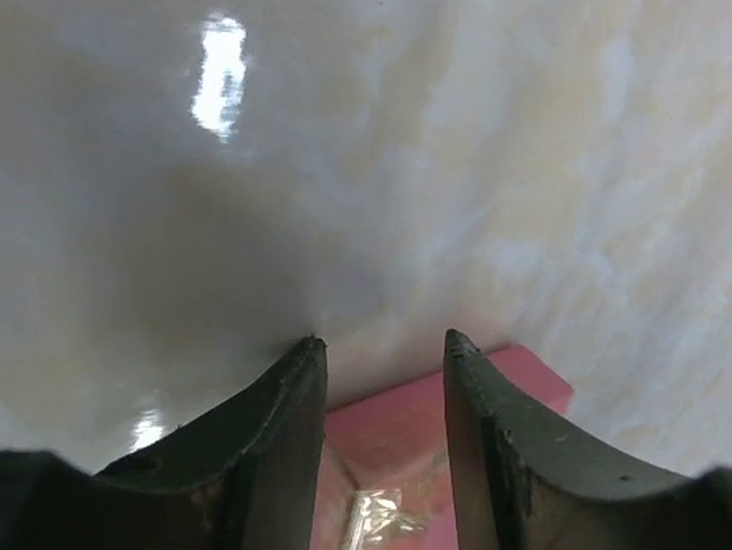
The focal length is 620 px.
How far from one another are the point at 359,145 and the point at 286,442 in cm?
6.4

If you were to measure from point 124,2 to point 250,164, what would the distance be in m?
0.04

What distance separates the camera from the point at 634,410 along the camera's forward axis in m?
0.30

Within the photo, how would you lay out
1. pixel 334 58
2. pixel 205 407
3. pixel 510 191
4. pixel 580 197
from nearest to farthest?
pixel 334 58 → pixel 205 407 → pixel 510 191 → pixel 580 197

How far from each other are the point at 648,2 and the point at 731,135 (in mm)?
88

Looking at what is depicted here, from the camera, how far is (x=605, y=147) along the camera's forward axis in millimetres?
181

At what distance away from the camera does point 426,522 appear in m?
0.17

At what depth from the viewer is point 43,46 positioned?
0.292 ft

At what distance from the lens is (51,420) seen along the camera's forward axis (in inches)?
4.71

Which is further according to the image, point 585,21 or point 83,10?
point 585,21

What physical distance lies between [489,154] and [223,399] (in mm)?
87

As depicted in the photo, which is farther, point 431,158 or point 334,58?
point 431,158

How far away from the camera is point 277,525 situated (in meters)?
0.09

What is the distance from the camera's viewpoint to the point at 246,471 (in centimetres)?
7.3

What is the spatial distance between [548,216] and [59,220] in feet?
0.43

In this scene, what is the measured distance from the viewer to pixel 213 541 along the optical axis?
0.178 ft

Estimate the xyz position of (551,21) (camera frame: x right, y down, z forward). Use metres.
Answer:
(0.044, -0.059, 0.144)

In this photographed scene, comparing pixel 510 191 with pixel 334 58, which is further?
pixel 510 191

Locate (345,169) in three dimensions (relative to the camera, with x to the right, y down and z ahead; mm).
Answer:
(-4, -22, 131)

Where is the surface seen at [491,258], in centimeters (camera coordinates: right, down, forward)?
(3.5, -0.5, 17.4)

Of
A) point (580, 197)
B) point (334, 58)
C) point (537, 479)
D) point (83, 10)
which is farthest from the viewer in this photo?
point (580, 197)

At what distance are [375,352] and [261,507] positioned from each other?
0.09 m

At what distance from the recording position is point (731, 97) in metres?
0.21
